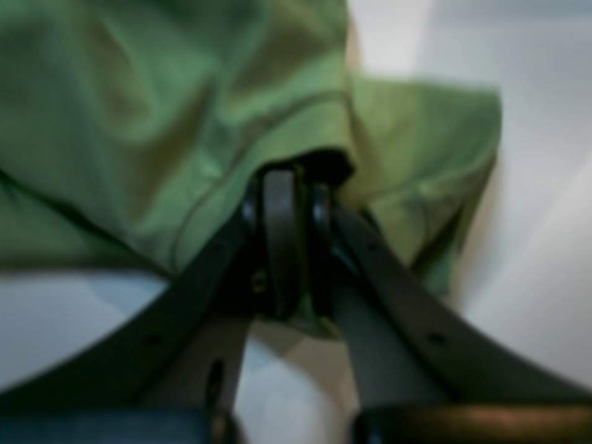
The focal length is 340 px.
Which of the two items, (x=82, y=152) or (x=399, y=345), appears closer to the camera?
(x=399, y=345)

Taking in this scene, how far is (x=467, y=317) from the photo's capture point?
6.77 inches

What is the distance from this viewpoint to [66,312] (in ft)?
0.475

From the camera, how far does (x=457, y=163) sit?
0.161 metres

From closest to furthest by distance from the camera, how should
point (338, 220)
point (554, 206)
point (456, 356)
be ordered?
point (456, 356) < point (338, 220) < point (554, 206)

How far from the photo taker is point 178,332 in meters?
0.059

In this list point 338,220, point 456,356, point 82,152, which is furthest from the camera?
point 82,152

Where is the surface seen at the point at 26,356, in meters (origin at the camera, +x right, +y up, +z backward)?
(-0.114, -0.057, -0.143)

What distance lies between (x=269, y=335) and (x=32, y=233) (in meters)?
0.108

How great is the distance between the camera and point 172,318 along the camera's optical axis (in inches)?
2.47

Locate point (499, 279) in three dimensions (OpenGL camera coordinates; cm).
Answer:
(10.7, -3.0, -17.7)

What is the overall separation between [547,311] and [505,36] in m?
0.157

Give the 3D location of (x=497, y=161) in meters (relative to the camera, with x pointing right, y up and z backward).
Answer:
(0.111, 0.033, -0.184)

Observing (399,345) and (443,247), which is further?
(443,247)

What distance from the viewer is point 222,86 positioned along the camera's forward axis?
0.148m

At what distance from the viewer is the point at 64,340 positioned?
0.144 meters

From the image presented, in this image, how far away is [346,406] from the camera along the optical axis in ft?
0.519

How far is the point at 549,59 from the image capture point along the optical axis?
0.197m

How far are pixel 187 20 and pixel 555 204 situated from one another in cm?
21.3

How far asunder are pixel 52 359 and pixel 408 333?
0.155 meters

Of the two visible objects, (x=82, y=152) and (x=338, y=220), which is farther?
(x=82, y=152)

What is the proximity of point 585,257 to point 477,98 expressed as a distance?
0.110 metres

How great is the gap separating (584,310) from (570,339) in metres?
0.018
